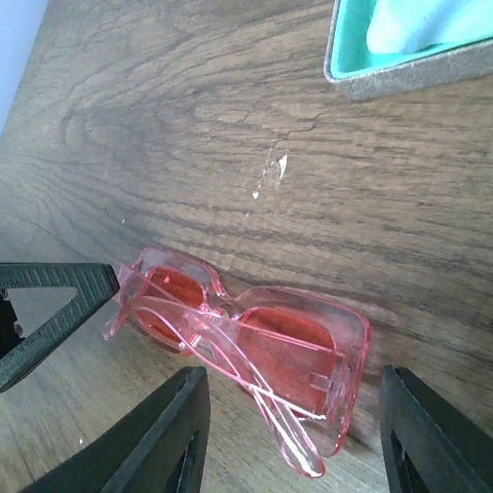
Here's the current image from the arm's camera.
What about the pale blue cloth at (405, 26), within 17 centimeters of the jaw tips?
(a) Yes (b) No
(a) Yes
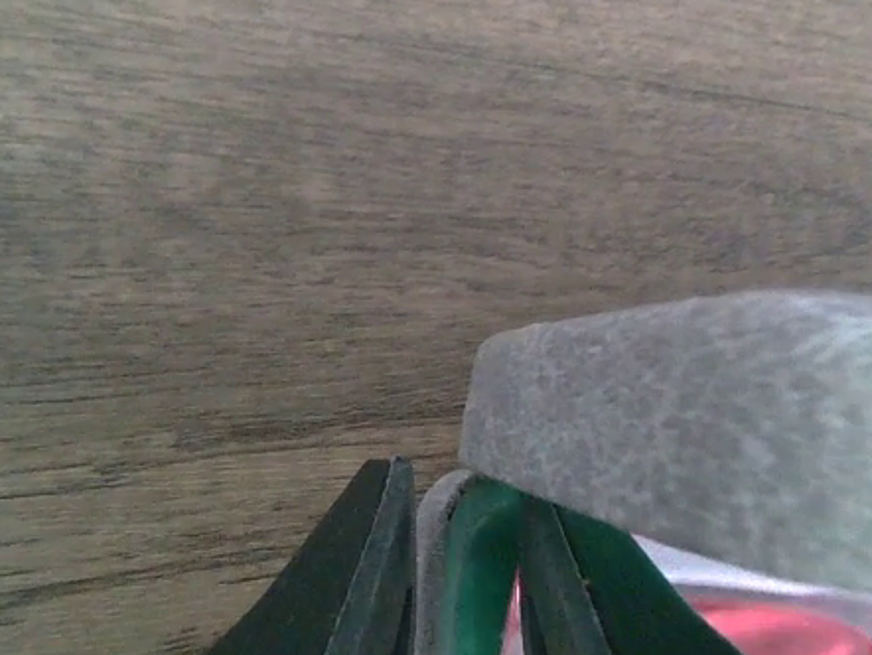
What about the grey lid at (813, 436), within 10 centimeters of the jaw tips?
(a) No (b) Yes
(b) Yes
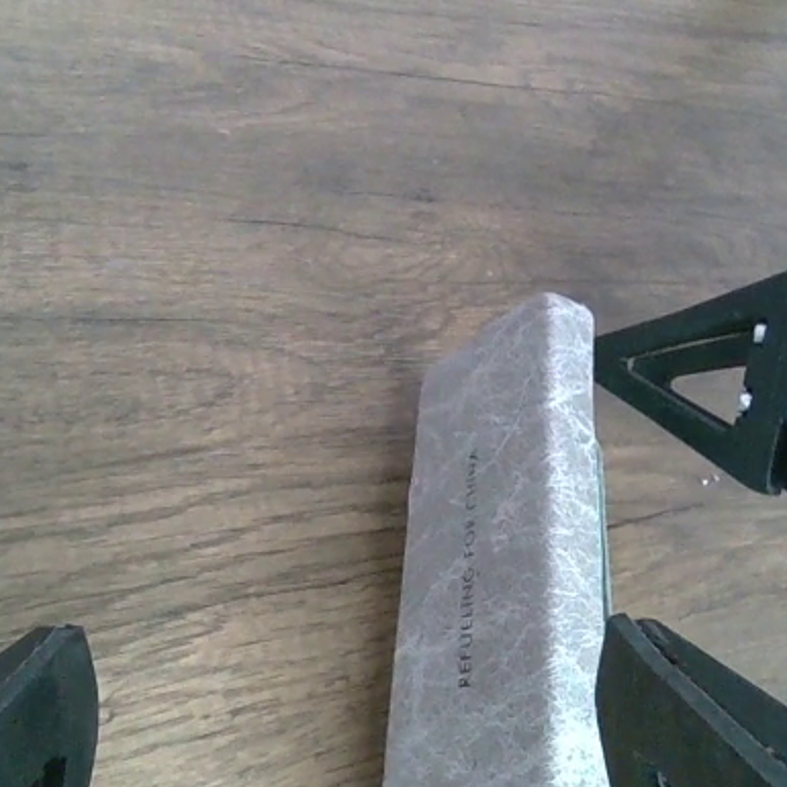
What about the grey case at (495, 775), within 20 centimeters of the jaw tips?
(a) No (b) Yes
(b) Yes
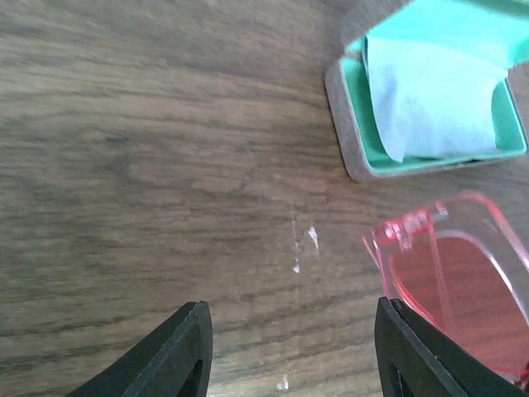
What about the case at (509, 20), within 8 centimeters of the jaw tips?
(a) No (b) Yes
(a) No
